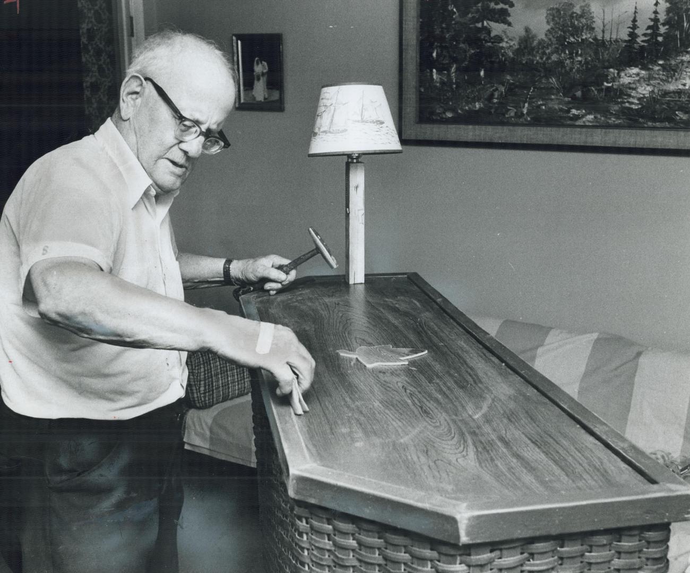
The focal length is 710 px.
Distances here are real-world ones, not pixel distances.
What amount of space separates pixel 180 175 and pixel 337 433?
855 millimetres

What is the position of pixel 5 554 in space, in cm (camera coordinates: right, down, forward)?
(-99, 78, 206)

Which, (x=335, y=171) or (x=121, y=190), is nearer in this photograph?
(x=121, y=190)

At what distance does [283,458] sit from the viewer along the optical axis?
1305 millimetres

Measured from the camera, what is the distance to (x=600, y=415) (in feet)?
8.77

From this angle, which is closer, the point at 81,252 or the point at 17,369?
the point at 81,252

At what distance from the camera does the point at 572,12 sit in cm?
285

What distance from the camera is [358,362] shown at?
1813 mm

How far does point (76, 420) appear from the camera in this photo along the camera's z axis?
5.80ft

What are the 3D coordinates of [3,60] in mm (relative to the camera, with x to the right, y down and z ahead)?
(-1654, -1098, 3434)

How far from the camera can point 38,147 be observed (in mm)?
3748

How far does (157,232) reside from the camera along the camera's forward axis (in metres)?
1.89

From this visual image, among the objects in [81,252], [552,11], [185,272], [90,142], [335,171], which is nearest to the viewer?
[81,252]

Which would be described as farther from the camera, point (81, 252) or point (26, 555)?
point (26, 555)

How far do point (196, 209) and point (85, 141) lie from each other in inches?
98.6

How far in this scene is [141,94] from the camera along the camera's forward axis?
1.73 meters

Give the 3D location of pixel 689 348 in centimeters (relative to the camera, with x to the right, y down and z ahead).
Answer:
(138, 25, 283)

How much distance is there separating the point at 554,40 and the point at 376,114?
0.93 m

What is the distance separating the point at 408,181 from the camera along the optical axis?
3.42 meters

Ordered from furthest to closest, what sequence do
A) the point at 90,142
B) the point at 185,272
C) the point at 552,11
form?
the point at 552,11
the point at 185,272
the point at 90,142

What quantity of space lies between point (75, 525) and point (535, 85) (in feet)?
7.85

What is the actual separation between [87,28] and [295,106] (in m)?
1.31

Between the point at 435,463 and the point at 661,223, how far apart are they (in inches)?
79.1
